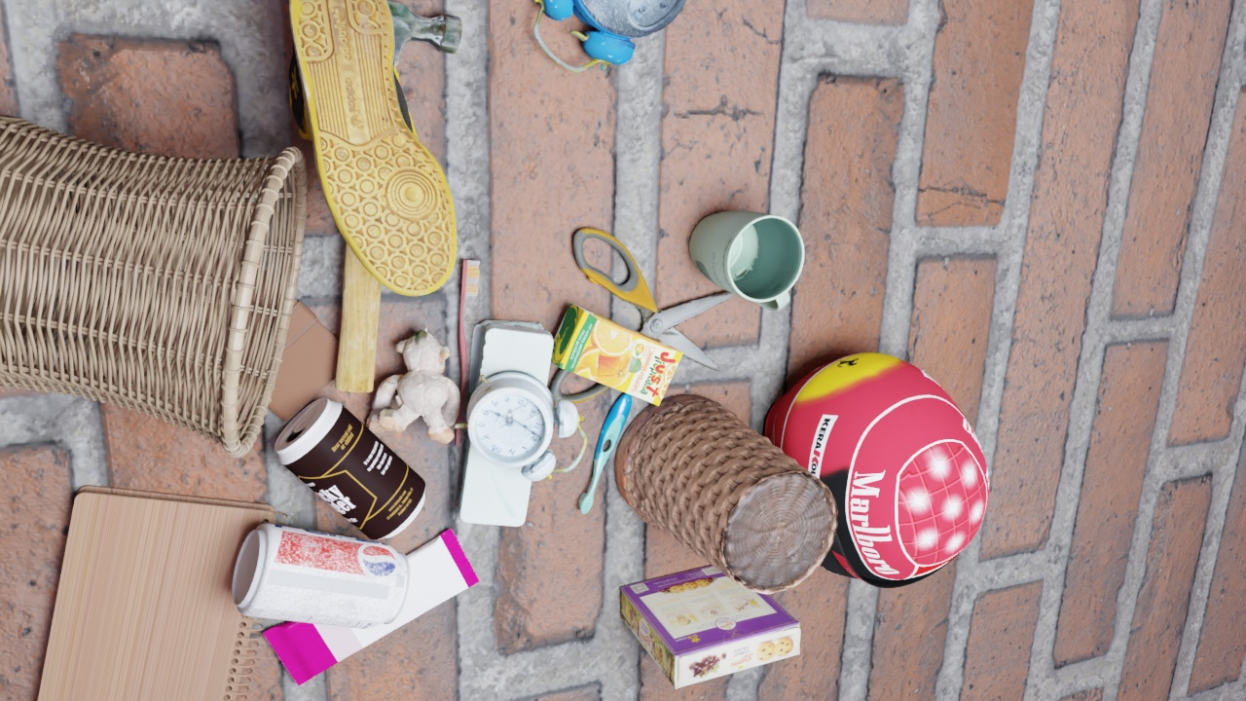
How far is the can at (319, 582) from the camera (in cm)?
79.4
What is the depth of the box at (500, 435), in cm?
85.9
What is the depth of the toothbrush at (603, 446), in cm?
93.1
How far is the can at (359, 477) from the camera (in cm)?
80.3
